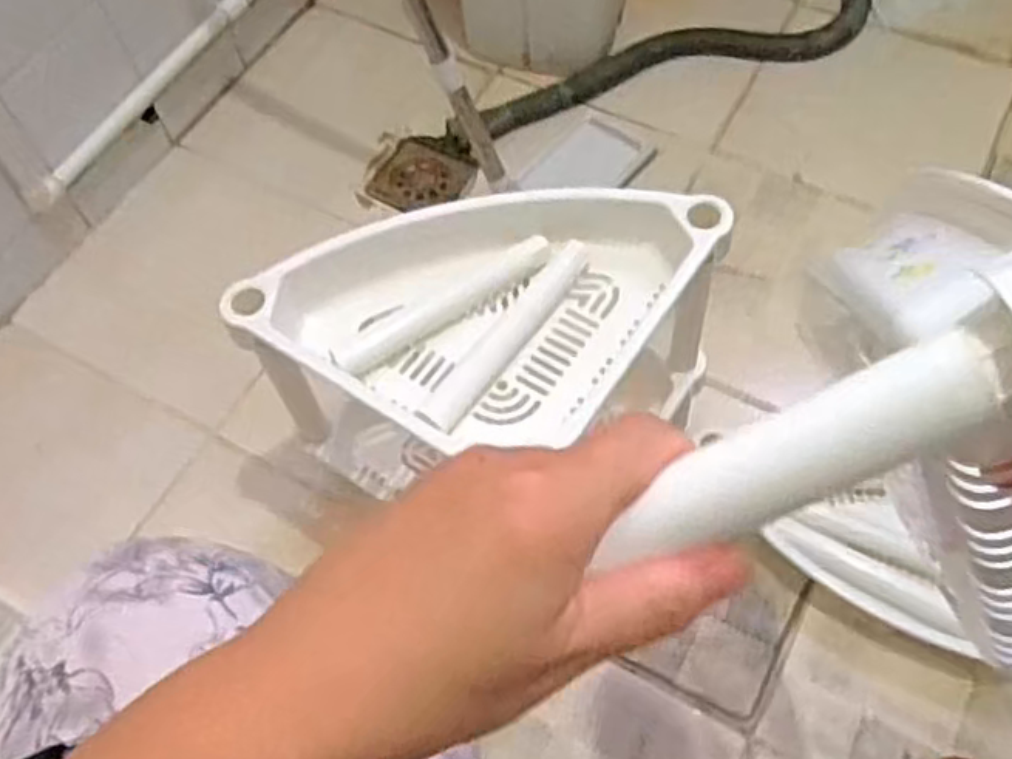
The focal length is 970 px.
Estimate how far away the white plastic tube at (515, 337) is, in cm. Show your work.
Endpoints: (584, 248), (432, 424)
Real size ≈ 17.4 cm
Apparent size = √((584 - 432)² + (424 - 248)²) = 233 px
Depth = focal length · real size / apparent size = 970 · 17.4 / 233 = 72.4 cm
